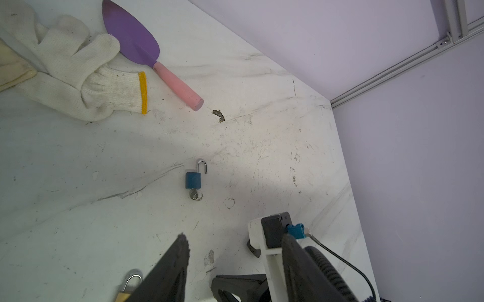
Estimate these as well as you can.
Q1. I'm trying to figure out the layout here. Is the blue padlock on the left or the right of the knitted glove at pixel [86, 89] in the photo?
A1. right

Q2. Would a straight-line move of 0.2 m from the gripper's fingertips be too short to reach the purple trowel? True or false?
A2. True

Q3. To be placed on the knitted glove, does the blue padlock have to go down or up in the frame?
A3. up

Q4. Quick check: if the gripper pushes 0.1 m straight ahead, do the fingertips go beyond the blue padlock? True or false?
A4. False

